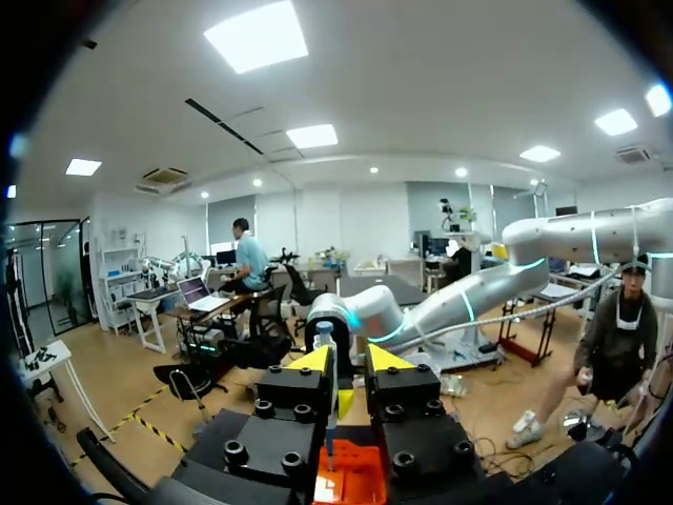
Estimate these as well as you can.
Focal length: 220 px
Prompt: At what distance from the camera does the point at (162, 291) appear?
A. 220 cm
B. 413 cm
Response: A

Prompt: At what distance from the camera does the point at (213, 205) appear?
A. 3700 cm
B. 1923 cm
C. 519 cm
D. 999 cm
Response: C

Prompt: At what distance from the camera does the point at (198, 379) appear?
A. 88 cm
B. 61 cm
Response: A

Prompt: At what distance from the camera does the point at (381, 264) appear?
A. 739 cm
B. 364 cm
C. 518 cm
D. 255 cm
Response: B

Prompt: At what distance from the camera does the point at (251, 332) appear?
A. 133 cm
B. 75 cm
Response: A

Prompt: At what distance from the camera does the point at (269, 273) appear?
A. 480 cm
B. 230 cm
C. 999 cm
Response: B

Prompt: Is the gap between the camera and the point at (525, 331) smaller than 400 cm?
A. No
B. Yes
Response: B

